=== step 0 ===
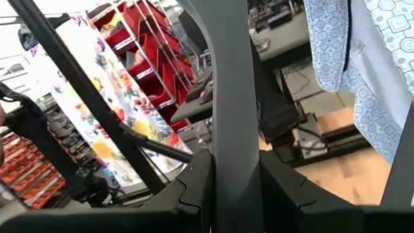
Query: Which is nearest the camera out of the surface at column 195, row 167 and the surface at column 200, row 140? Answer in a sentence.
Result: In the comparison between the surface at column 195, row 167 and the surface at column 200, row 140, the closer to the camera is the surface at column 195, row 167.
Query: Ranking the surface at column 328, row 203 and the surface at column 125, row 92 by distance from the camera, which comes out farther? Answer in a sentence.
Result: Of the surface at column 328, row 203 and the surface at column 125, row 92, the more remote from the camera is the surface at column 125, row 92.
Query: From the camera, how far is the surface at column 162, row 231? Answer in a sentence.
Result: The depth of the surface at column 162, row 231 is 35 mm.
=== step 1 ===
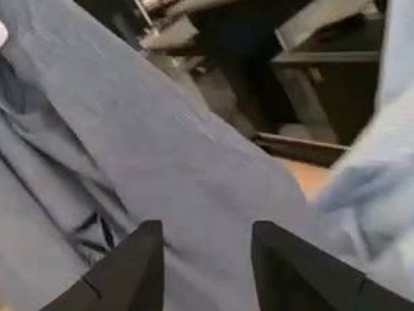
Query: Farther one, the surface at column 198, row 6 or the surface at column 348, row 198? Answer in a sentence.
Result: For the surface at column 198, row 6 versus the surface at column 348, row 198, the deeper object is the surface at column 198, row 6.
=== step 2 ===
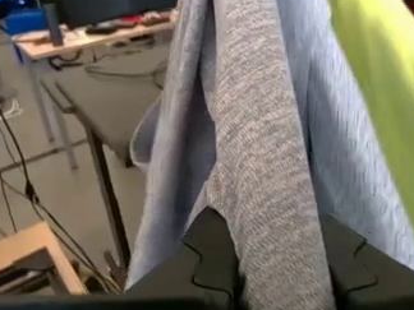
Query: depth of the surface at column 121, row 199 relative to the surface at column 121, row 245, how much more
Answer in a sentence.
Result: The surface at column 121, row 199 is farther from the camera than the surface at column 121, row 245 by 1039 mm.
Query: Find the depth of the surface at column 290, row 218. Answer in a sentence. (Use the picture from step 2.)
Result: The surface at column 290, row 218 sits 74 mm from the camera.
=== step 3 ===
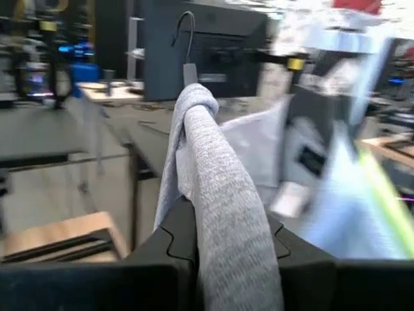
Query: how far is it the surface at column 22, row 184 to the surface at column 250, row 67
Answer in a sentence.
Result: The straight-line distance between the surface at column 22, row 184 and the surface at column 250, row 67 is 2246 mm.
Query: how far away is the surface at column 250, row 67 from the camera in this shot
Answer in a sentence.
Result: The depth of the surface at column 250, row 67 is 1202 mm.
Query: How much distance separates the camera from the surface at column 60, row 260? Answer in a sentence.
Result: From the viewpoint of this photo, the surface at column 60, row 260 is 746 mm away.
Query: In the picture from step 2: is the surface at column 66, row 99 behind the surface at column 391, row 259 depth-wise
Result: Yes.
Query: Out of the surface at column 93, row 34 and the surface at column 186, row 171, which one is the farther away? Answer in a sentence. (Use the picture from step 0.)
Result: Between the surface at column 93, row 34 and the surface at column 186, row 171, the object deeper in the scene is the surface at column 93, row 34.
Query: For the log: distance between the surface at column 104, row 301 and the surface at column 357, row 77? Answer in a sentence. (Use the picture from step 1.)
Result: The estimated distance from the surface at column 357, row 77 to the surface at column 104, row 301 is 1179 mm.
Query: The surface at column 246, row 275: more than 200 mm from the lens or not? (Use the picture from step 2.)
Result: No.
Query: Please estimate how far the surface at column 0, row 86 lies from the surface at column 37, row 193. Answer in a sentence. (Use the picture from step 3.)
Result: The vector from the surface at column 0, row 86 to the surface at column 37, row 193 has a length of 1370 mm.
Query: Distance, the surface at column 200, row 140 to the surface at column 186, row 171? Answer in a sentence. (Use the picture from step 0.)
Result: In the real scene, the surface at column 200, row 140 and the surface at column 186, row 171 are separated by 2556 mm, point to point.
